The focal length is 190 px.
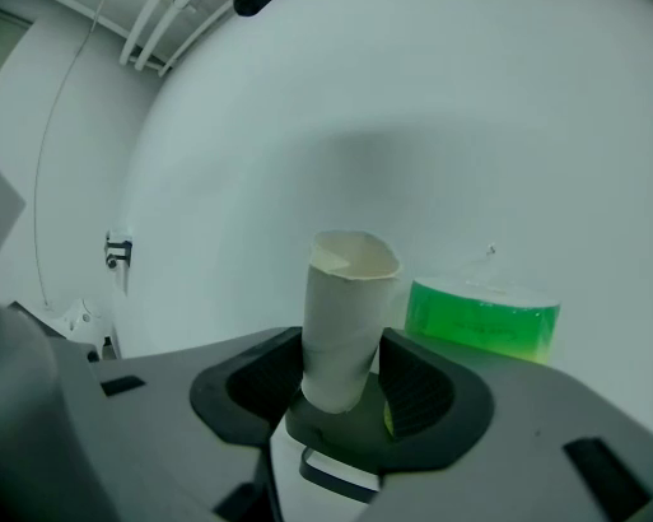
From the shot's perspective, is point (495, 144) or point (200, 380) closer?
point (200, 380)

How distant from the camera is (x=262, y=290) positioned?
19.8 centimetres

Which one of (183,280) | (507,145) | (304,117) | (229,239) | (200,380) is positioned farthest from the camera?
(183,280)

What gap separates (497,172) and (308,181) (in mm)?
163

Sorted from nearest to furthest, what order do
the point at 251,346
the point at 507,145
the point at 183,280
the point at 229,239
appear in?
the point at 251,346 < the point at 507,145 < the point at 229,239 < the point at 183,280

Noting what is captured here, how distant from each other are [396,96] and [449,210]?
11.6cm

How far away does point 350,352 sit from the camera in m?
0.084

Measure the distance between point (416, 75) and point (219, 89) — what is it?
302mm

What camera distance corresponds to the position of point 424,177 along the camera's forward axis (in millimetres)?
128

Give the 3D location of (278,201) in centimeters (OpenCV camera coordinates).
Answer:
(-4.9, -5.8, 18.2)

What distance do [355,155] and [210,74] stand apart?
368 mm

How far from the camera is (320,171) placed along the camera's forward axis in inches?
6.37

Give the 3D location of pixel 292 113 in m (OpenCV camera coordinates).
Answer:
(-0.040, -0.157, 0.169)

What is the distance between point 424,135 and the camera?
12.3 centimetres

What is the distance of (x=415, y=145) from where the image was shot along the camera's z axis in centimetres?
12.7

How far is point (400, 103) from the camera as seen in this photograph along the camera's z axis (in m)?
0.127

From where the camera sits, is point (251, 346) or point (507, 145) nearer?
point (251, 346)

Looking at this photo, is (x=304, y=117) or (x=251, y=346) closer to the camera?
(x=251, y=346)

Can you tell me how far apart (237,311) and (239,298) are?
1.7cm

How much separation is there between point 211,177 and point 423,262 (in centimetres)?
26.8

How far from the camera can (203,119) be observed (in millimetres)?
232

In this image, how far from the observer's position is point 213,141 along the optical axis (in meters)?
0.221

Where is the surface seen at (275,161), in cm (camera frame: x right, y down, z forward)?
(-5.5, -10.3, 18.0)
